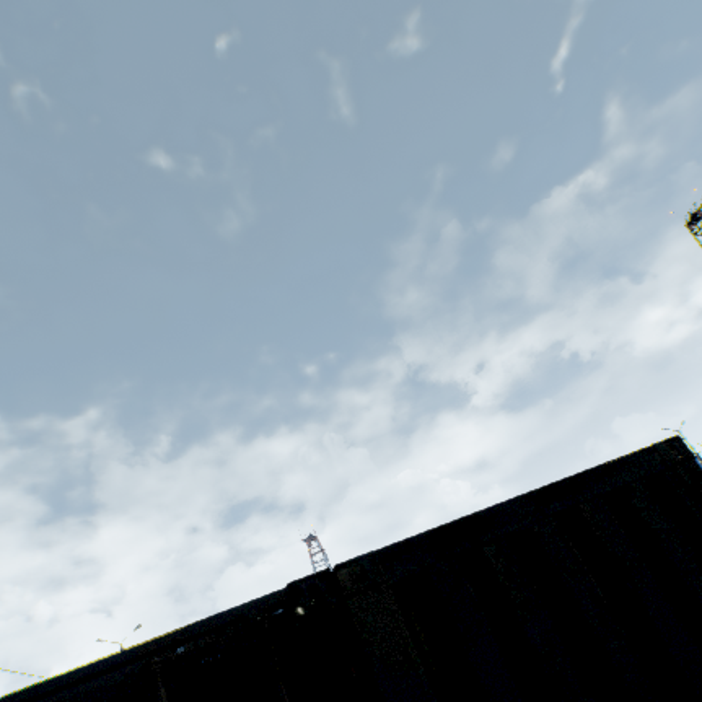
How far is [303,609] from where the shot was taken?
2.63 metres

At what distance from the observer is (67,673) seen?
2449mm

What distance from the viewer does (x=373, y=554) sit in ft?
9.31

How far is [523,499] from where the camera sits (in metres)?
3.14

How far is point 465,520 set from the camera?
3022mm

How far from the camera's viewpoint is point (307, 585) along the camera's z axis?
8.89ft
